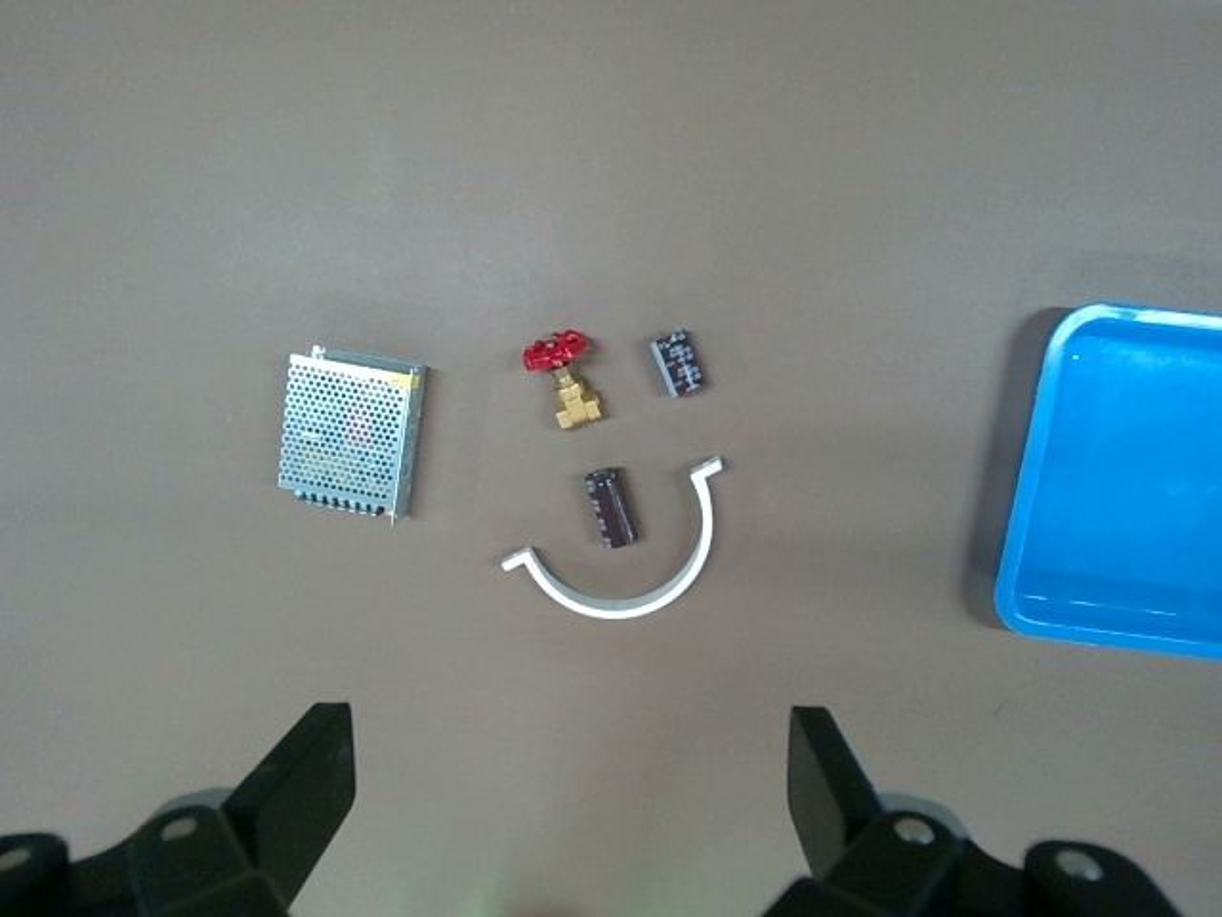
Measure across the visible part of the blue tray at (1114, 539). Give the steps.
Physical span ≈ 26.3 cm
Edges: (1106, 644), (1143, 308)
Span in the image = √((1143 − 1106)² + (644 − 308)²) = 338 px
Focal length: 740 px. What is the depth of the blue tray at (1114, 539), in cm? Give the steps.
Distance = focal length × physical span ÷ span in the image = 740 × 26.3 ÷ 338 = 57.6 cm
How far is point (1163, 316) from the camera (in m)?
0.54
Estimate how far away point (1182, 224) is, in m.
0.56
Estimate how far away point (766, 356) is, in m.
0.60
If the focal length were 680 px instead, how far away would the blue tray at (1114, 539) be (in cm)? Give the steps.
Distance = focal length × physical span ÷ span in the image = 680 × 26.3 ÷ 338 = 52.9 cm
